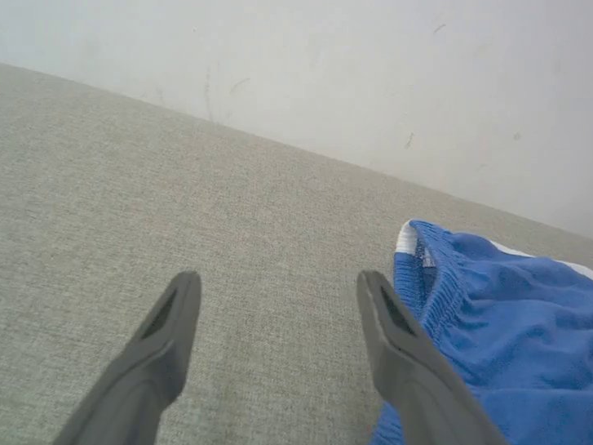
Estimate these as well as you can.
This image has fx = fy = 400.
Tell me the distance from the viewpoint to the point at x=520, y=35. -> around 436mm
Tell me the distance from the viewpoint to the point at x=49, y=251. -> around 185mm
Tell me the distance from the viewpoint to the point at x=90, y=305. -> around 168mm
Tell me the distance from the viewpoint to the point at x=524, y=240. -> around 348mm
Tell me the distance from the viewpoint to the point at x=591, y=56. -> around 442mm
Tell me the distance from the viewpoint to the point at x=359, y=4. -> around 430mm
